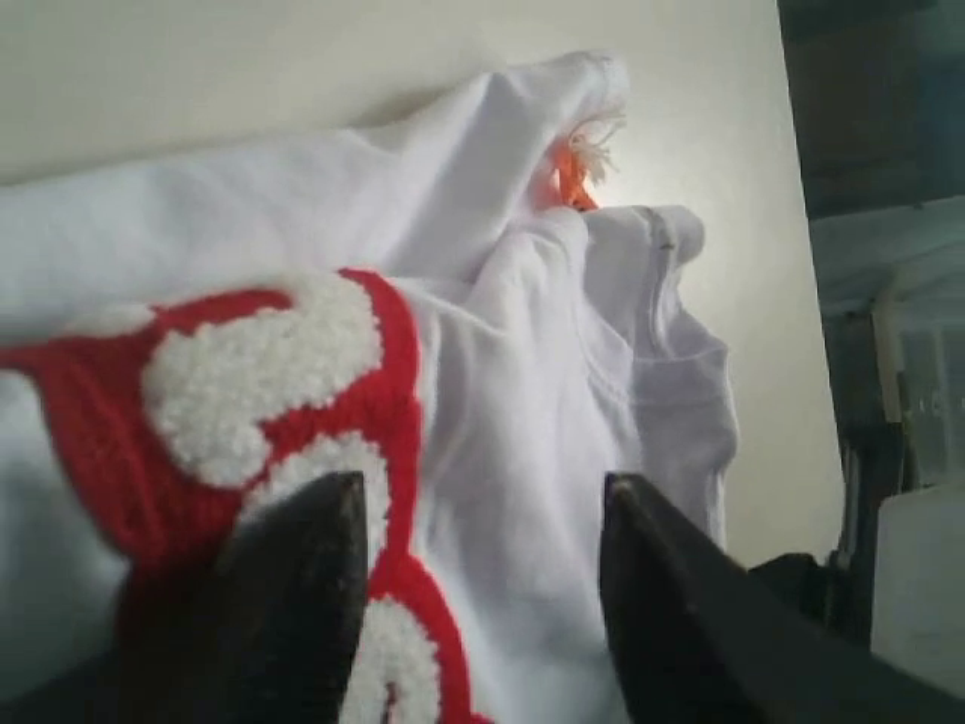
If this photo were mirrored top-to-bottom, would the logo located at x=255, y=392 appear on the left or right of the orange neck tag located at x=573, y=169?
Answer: left
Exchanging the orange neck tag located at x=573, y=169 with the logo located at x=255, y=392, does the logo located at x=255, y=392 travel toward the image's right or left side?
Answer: right
